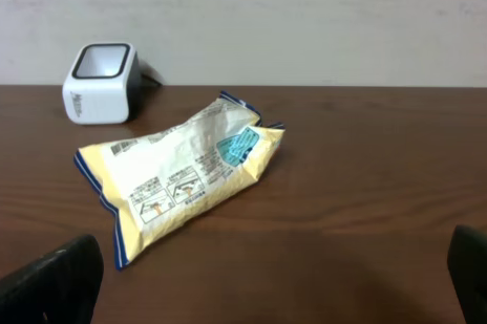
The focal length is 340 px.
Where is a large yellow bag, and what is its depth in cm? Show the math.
Pixel: (163, 175)
Edges: (105, 206), (282, 136)
Span in pixels = sqrt((282 - 105)^2 + (206 - 136)^2) = 190 px
Real span ≈ 17.8 cm
Depth = focal length * real span / span in pixels = 340 * 17.8 / 190 = 31.9 cm
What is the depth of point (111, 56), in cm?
50.5
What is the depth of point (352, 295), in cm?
25.9
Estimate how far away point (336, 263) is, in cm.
28.4
